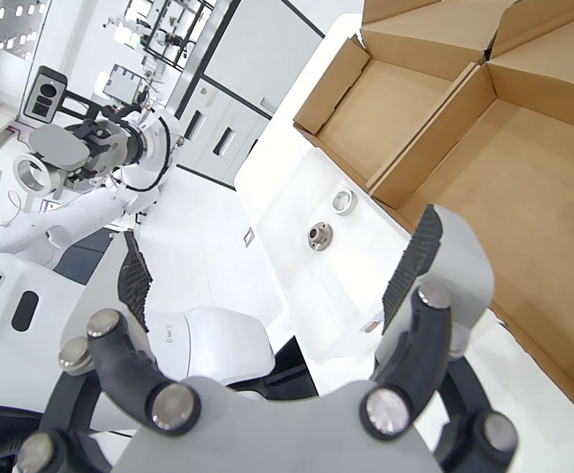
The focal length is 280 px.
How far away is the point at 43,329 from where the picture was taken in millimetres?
394

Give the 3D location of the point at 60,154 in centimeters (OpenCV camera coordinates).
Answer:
(-24.9, -8.9, 29.2)

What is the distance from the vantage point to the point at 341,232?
52.0cm

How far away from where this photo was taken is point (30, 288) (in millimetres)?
415

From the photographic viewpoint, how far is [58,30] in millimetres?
4302

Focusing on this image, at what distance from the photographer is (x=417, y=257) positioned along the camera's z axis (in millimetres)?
87

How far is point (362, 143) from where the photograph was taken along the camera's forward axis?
535 millimetres

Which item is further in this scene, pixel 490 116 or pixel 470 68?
pixel 490 116

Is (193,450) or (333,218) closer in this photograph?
(193,450)

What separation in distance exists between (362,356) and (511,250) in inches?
9.54

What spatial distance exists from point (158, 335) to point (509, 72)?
656 mm

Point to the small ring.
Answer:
[344, 201]

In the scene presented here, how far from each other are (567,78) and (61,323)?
2.302 ft

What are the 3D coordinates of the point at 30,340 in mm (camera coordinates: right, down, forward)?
(-350, 143, 373)

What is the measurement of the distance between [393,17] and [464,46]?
0.266m

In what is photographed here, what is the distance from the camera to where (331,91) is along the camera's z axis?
60.1 centimetres

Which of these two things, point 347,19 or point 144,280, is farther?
point 347,19

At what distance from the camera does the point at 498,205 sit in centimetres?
33.2
